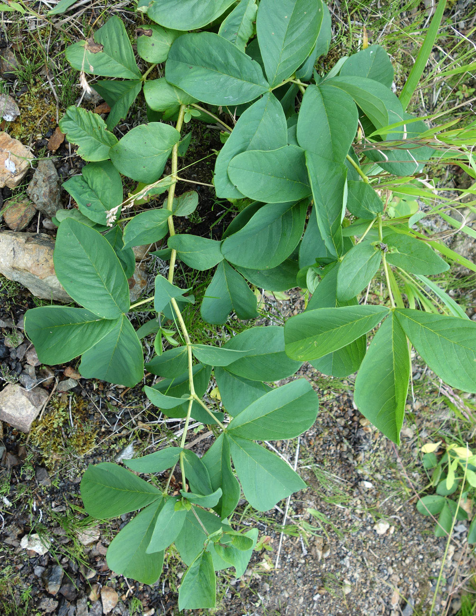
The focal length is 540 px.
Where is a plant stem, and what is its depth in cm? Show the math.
Position in the image: (385, 264)
Endpoints: (378, 215), (393, 307)
Apparent span = √((393 - 378)² + (307 - 215)²) = 93 px
Real span ≈ 5.3 cm
Distance = focal length × real span / apparent span = 540 × 5.3 / 93 = 30.8 cm
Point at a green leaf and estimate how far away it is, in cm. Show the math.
Position in the image: (385, 379)
Endpoints: (381, 431), (389, 315)
Apparent span = √((389 - 381)² + (431 - 315)²) = 116 px
Real span ≈ 6.1 cm
Distance = focal length × real span / apparent span = 540 × 6.1 / 116 = 28.4 cm
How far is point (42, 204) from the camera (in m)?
0.39
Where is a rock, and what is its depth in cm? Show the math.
Position in the image: (45, 188)
Endpoints: (44, 160), (49, 217)
Apparent span = √((49 - 44)² + (217 - 160)²) = 57 px
Real span ≈ 4.2 cm
Distance = focal length × real span / apparent span = 540 × 4.2 / 57 = 39.8 cm
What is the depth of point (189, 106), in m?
0.35
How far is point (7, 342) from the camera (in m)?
0.40
